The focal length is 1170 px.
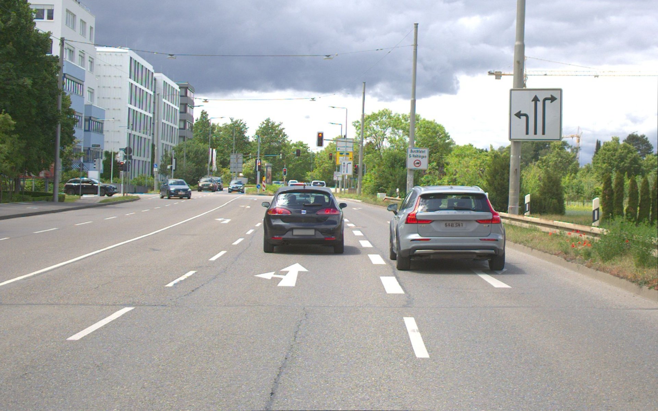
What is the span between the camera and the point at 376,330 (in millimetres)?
12147

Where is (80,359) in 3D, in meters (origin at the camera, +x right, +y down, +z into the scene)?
(-2.12, 1.35, 10.10)

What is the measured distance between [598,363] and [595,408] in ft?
6.55

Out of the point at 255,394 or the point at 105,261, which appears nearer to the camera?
the point at 255,394

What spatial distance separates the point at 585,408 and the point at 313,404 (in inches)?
73.8

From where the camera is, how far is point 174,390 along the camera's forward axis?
340 inches

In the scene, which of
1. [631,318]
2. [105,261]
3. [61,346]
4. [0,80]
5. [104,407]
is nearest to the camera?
[104,407]

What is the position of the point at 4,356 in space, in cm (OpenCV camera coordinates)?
(-280, 134, 1021)

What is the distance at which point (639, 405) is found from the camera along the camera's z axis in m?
8.15

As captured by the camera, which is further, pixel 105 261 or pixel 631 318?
pixel 105 261

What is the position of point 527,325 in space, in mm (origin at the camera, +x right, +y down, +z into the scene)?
(2165, 1325, 12647)

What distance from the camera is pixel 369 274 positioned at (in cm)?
1942

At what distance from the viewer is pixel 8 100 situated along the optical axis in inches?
2363

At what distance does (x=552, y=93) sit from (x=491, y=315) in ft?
68.8

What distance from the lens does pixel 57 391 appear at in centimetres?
853

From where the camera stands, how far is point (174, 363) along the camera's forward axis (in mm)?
9832

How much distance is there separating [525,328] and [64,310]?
530 centimetres

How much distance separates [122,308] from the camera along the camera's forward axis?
14150mm

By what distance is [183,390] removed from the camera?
28.4ft

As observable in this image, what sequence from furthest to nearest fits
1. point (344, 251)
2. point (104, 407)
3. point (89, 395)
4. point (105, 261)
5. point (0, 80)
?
point (0, 80), point (344, 251), point (105, 261), point (89, 395), point (104, 407)

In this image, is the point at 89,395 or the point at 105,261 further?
the point at 105,261

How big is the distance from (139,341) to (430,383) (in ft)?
11.2

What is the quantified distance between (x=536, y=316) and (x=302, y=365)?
4.64 metres
